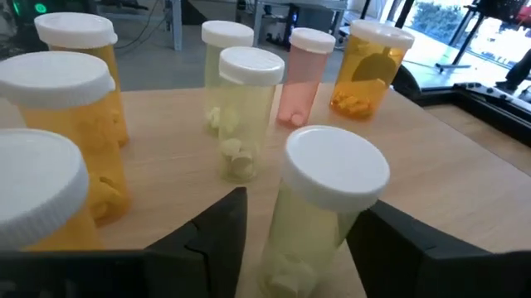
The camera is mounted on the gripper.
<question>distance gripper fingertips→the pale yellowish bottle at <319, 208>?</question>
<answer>4.9 cm.</answer>
